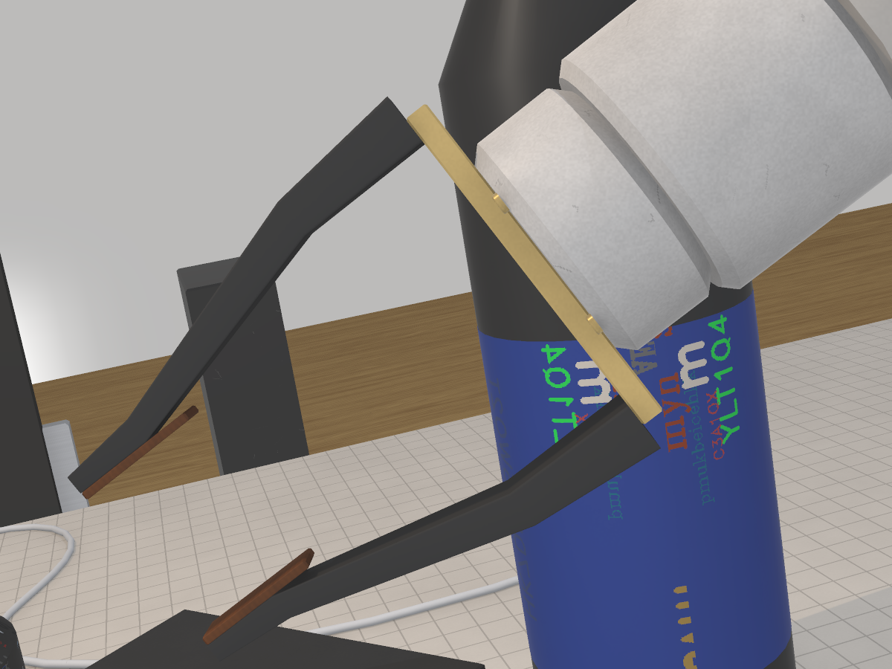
[request] Report the depth value at the spot at [756, 441]. Report lengths in centimetres. Roughly is fine. Answer in JSON.
[reply] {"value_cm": 38}
[request] Find the difference in distance from the camera, the spot at [198, 524] versus the spot at [708, 402]. Report lengths in centimetres. Roughly is fine. Answer in JSON.
[reply] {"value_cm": 37}
[request] Along the viewing direction, how far away is the spot at [540, 578] (centimetres)? Roughly is fine. Answer in JSON.
[reply] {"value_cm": 39}
